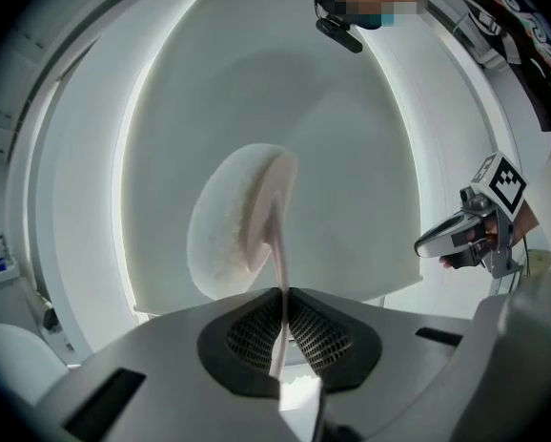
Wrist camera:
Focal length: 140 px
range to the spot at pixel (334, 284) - 0.286 m
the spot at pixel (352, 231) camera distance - 0.283 m
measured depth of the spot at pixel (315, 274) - 0.284 m
